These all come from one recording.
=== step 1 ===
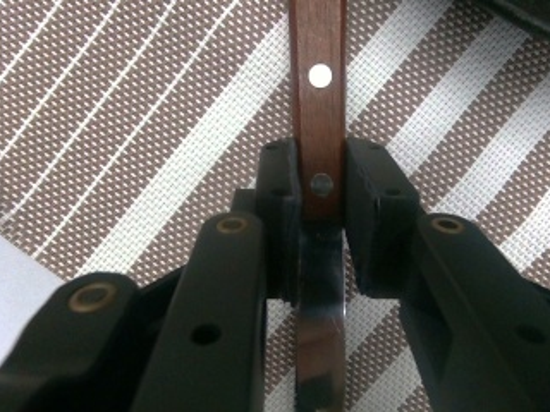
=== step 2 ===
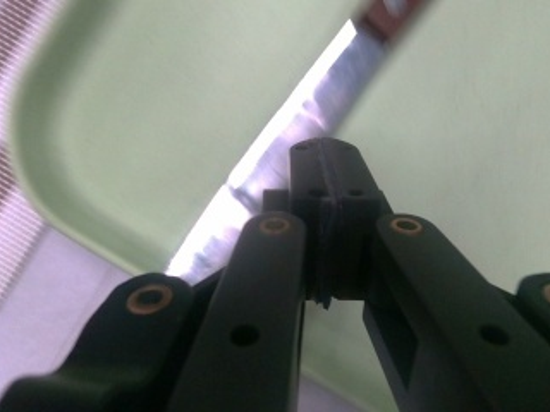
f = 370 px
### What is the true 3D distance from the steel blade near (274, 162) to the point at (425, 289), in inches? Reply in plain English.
Just about 2.6 inches.

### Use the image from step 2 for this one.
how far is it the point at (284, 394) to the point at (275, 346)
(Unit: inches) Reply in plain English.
Best guess: 0.3 inches.

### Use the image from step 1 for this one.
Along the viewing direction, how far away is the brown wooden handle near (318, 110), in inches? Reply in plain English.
About 3.6 inches from the camera.

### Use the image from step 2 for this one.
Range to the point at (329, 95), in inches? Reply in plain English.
Roughly 4.5 inches from the viewpoint.

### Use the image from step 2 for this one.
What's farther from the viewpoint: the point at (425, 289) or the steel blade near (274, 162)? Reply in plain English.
I'd go with the steel blade near (274, 162).

